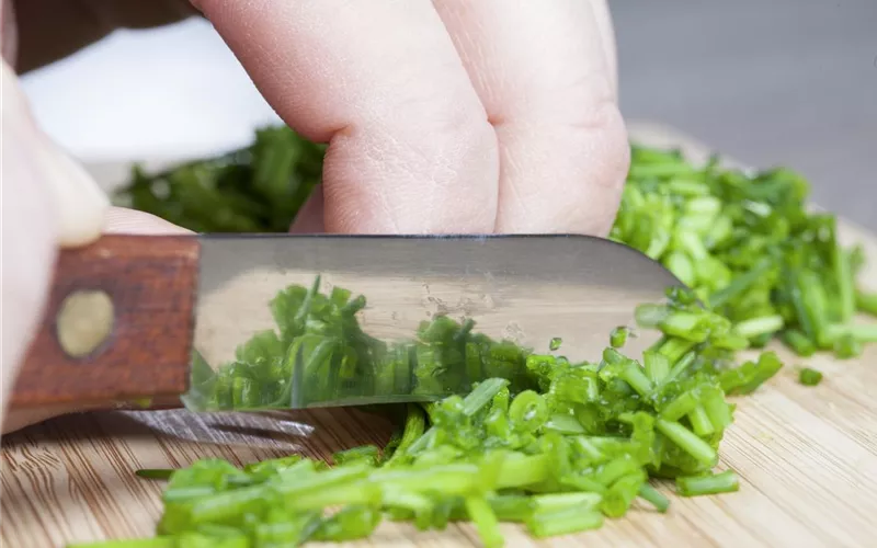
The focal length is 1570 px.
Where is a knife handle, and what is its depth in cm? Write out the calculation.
Position in the image: (115, 324)
Opposite edges: (36, 406), (196, 237)
Size in pixels = sqrt((196 - 36)^2 + (406 - 237)^2) = 233 px
Physical size ≈ 3.2 cm
Depth = focal length * physical size / size in pixels = 1570 * 3.2 / 233 = 21.6 cm
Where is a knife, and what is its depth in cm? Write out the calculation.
Position in the image: (236, 284)
Opposite edges: (38, 333), (674, 278)
Size in pixels = sqrt((674 - 38)^2 + (333 - 278)^2) = 638 px
Physical size ≈ 9.2 cm
Depth = focal length * physical size / size in pixels = 1570 * 9.2 / 638 = 22.6 cm
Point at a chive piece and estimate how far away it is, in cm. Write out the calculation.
Position in the image: (564, 522)
Opposite edges: (526, 525), (602, 517)
Size in pixels = sqrt((602 - 526)^2 + (525 - 517)^2) = 76 px
Physical size ≈ 1.1 cm
Depth = focal length * physical size / size in pixels = 1570 * 1.1 / 76 = 22.7 cm
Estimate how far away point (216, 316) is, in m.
0.222
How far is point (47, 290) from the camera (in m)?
0.204
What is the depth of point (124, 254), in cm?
21.1
